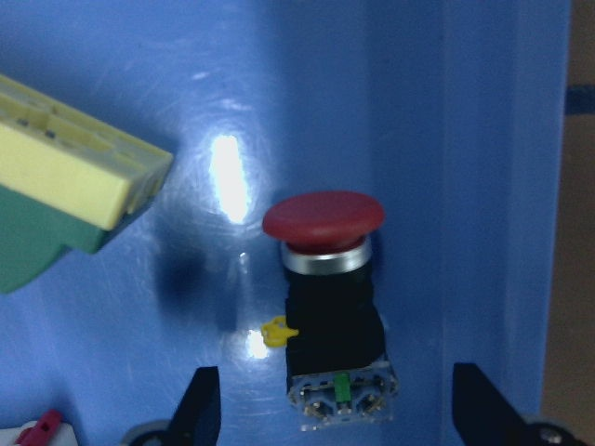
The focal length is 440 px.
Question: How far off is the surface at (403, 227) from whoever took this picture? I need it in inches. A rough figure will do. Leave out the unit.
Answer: 7

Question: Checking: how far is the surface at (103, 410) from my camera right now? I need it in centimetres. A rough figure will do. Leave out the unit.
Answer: 19

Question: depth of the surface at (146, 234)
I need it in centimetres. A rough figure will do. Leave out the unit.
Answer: 17

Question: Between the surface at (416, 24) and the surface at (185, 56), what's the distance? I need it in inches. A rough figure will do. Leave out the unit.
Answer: 3

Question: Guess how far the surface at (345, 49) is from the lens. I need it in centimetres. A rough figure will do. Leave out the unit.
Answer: 15

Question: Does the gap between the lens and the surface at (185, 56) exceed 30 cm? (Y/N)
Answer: N

